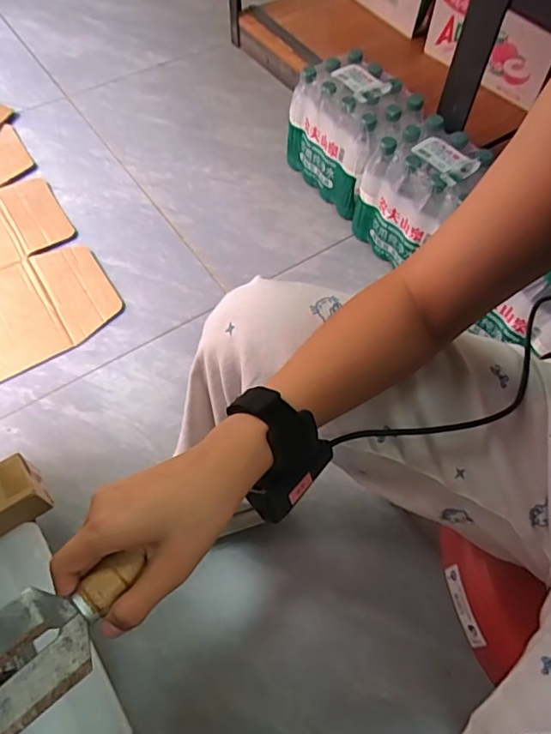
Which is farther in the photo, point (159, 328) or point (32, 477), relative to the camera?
point (159, 328)

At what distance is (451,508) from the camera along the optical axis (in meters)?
0.49

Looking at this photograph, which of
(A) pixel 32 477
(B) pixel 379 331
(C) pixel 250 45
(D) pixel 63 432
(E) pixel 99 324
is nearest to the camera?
(B) pixel 379 331

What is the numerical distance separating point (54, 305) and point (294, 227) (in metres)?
0.52

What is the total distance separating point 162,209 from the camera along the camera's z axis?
1.18 m

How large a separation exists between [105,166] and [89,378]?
561 millimetres

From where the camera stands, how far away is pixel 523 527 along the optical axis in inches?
18.26

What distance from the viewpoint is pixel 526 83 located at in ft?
3.85

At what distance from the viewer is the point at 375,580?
30.94 inches

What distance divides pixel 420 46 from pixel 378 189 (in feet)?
1.95

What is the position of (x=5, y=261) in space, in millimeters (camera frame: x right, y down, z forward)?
(-544, -212, 1072)

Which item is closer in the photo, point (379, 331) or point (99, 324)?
point (379, 331)

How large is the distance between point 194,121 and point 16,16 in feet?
2.30

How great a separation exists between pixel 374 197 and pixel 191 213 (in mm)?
402

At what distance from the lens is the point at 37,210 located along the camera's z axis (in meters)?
1.15

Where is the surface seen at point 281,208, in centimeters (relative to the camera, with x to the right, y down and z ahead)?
(1.4, -35.3, 118.5)

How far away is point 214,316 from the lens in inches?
18.25

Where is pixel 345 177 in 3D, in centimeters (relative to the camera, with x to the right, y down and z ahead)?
(14.1, -38.2, 107.1)

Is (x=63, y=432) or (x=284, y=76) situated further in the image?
(x=284, y=76)

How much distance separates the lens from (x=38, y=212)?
3.751ft

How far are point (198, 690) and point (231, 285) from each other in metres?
0.70

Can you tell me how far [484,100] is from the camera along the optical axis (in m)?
1.22

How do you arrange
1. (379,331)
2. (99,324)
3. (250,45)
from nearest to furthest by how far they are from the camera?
(379,331)
(99,324)
(250,45)
